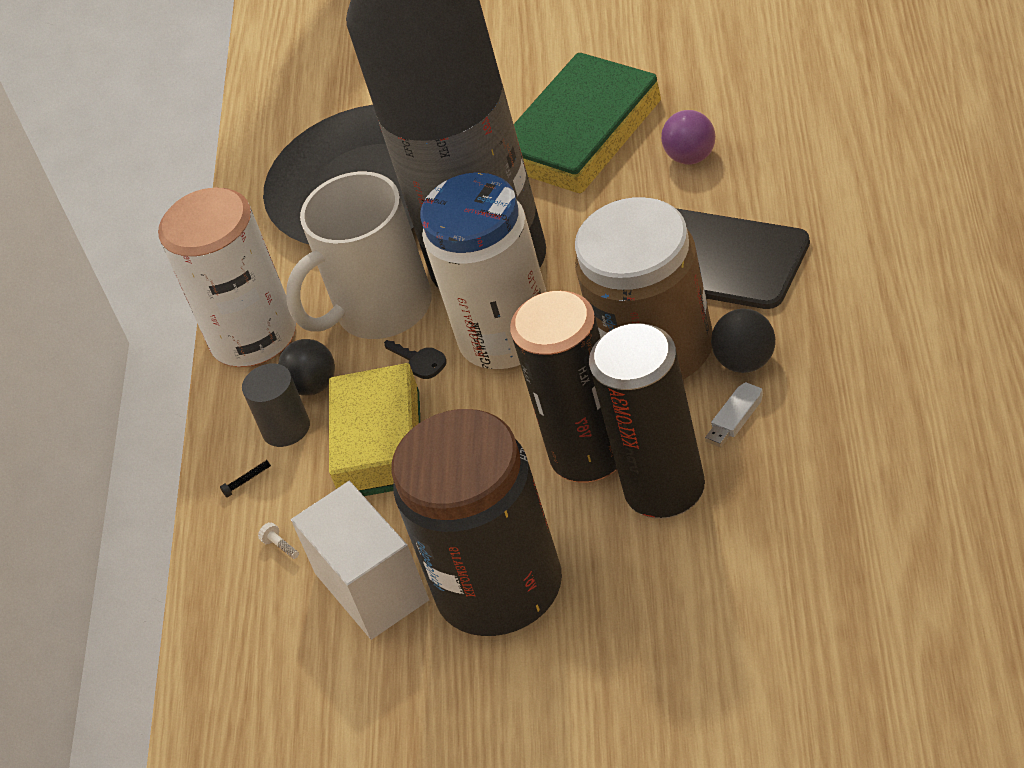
**Estimate the camera's range to the key seen at (x=420, y=360).
A. 1.53 m B. 3.19 m C. 0.74 m**
A

**What's the depth of the spot at (x=461, y=519) in this frame?
A. 0.31 m B. 0.50 m C. 1.28 m D. 0.80 m**
C

**Does the box seen at (x=360, y=559) fall at a range of less than 2 m from the camera?
A. Yes B. No**
A

**Measure the spot at (x=497, y=518) to the key seen at (x=420, y=360), straight line.
A. 0.14 m B. 0.27 m**
B

**What distance is the jar seen at (x=481, y=263) from the camera at?
A. 1.43 m B. 0.30 m C. 3.14 m D. 0.65 m**
A

**Is the gap between the camera and the spot at (x=497, y=518) smaller than 0.5 m?
A. No B. Yes**
A

**Any idea how far the can seen at (x=648, y=420) is from the box seen at (x=360, y=559)?
A. 0.42 m B. 0.14 m C. 0.20 m D. 0.29 m**
C

